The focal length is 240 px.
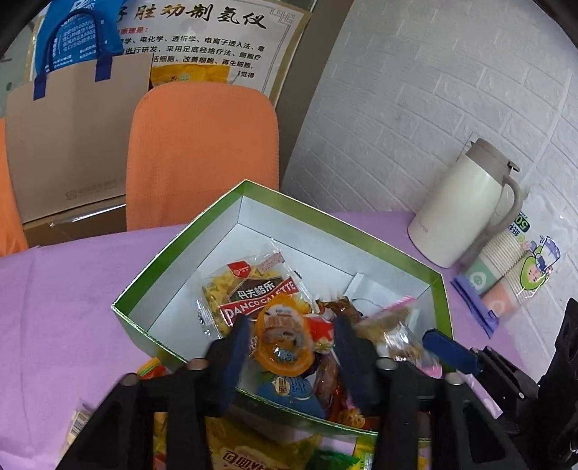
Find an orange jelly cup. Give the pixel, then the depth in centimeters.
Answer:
(285, 344), 15.3 centimeters

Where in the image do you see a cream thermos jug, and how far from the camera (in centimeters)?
(463, 208), 33.2 centimeters

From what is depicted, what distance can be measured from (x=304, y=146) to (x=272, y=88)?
0.274 m

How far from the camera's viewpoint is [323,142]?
0.818 metres

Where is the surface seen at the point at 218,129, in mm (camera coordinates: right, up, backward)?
(-155, 238, -473)

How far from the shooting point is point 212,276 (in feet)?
0.673

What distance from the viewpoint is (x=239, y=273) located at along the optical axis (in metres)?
0.212

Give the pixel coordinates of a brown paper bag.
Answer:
(68, 135)

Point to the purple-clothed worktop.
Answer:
[41, 315]

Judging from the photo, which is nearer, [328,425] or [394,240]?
[328,425]

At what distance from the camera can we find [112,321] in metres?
0.165

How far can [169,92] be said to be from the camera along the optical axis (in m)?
0.381

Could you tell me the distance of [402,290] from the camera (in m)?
0.287

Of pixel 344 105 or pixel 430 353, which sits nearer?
pixel 430 353

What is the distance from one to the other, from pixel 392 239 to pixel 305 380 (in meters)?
0.339

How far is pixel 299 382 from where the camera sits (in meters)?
0.141

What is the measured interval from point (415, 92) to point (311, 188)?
1.755 ft

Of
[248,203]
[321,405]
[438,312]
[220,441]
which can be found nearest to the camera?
[220,441]

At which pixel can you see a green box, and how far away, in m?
(317, 219), 0.275 m

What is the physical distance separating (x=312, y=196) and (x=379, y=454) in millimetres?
897

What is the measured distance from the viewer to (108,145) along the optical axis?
42.1cm

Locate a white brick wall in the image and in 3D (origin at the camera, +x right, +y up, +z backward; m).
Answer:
(444, 85), at (0.371, 0.378, -0.397)

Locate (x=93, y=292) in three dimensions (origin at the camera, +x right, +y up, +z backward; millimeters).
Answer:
(-203, -52, -176)
